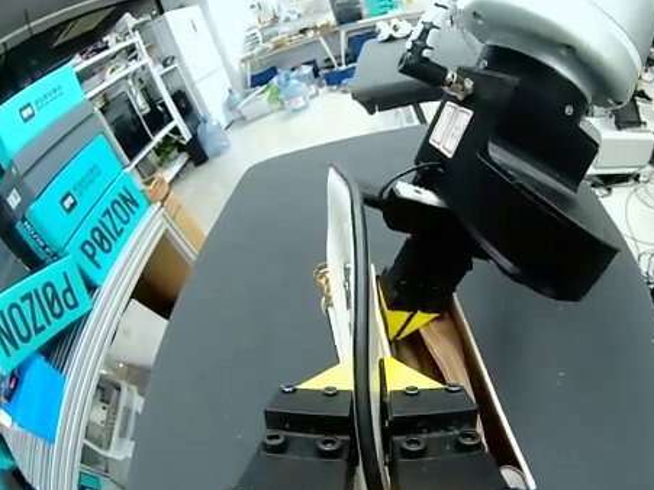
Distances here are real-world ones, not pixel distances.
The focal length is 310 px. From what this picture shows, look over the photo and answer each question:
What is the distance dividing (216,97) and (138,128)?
127.4cm

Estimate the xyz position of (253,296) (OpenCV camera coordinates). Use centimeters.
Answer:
(-11.1, 7.6, 44.6)

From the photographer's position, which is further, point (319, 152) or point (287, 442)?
point (319, 152)

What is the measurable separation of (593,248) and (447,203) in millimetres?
68

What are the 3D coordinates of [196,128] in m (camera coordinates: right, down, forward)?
(-1.636, -1.409, 3.340)

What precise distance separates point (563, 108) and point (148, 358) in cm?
142.1

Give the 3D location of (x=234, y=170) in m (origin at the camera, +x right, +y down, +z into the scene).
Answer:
(-0.929, -0.729, 2.884)

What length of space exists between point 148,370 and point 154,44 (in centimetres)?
377.0

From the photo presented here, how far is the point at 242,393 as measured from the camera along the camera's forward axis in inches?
13.26

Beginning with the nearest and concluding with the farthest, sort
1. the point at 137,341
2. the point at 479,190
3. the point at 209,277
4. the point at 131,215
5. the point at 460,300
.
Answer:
the point at 479,190 < the point at 460,300 < the point at 209,277 < the point at 131,215 < the point at 137,341

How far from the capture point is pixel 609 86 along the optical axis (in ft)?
0.264

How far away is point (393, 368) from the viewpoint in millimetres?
101

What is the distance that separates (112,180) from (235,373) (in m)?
0.783

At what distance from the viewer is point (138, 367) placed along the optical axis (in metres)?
1.063

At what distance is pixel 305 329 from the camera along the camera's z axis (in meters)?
0.373

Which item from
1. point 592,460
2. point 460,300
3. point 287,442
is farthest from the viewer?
point 460,300

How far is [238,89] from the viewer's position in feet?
13.169

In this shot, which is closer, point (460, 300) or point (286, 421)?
point (286, 421)

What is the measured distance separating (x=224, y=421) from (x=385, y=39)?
197.7cm

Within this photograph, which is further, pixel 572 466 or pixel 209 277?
pixel 209 277

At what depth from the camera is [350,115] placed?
2.881 m

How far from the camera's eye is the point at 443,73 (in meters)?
0.114

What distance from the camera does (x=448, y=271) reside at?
18.2 cm
